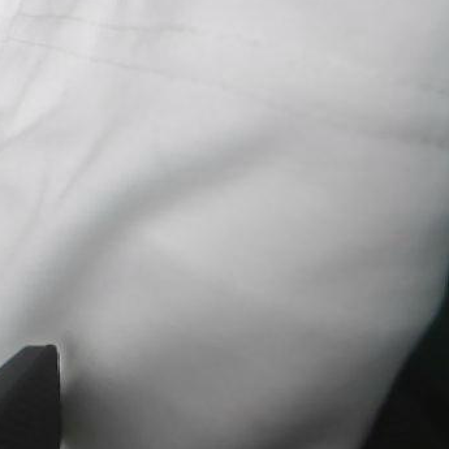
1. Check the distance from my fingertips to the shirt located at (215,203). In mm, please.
Around 42 mm.
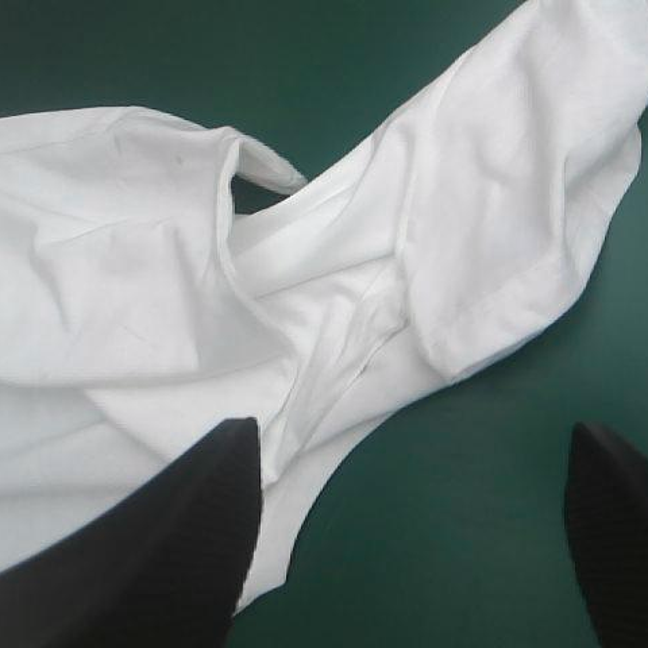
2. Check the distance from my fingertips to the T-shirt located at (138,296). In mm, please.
Around 259 mm.
